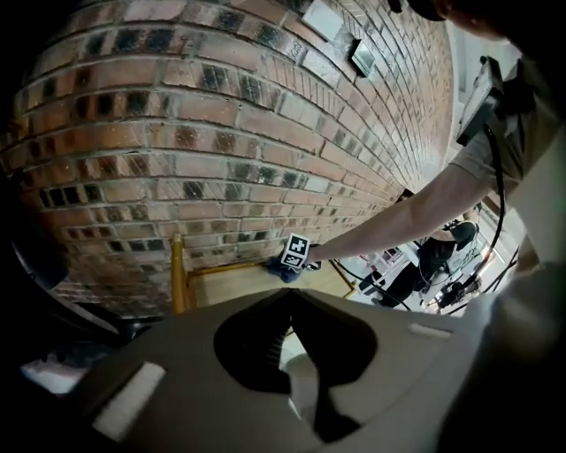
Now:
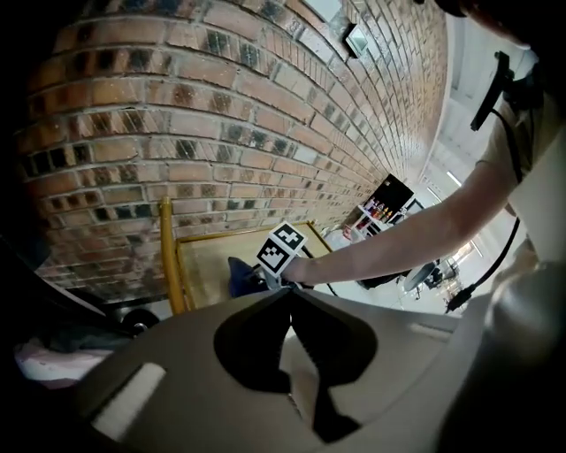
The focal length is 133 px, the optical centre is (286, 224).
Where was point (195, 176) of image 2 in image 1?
[205, 214]
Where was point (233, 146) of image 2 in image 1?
[241, 184]
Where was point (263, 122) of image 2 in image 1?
[270, 157]
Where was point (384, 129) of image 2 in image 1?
[397, 146]
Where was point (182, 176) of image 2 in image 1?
[192, 214]
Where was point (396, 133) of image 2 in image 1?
[410, 147]
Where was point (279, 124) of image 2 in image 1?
[288, 157]
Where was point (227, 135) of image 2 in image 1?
[234, 174]
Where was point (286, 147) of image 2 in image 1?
[296, 179]
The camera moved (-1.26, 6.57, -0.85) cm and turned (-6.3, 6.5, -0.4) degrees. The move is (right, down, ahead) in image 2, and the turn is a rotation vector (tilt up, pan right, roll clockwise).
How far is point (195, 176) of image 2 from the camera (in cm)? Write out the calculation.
Match in image 1: (205, 214)
Lens distortion: too large to triangulate
Depth by eye ~ 31.2 cm
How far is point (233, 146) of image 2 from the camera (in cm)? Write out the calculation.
Match in image 1: (241, 184)
Lens distortion: too large to triangulate
Depth by eye ~ 31.1 cm
